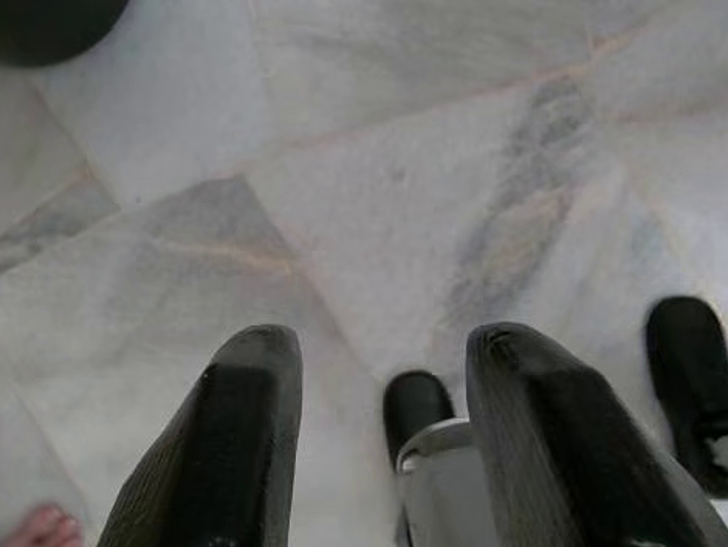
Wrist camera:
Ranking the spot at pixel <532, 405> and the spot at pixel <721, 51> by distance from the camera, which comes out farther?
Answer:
I'd go with the spot at pixel <721, 51>.
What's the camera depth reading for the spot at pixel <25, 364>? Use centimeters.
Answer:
About 65.6 cm from the camera.
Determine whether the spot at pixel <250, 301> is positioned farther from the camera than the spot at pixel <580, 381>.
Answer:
yes
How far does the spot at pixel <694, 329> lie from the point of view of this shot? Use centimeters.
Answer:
Somewhere near 61.6 cm.
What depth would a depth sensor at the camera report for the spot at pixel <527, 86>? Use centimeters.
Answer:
About 63.9 cm from the camera.
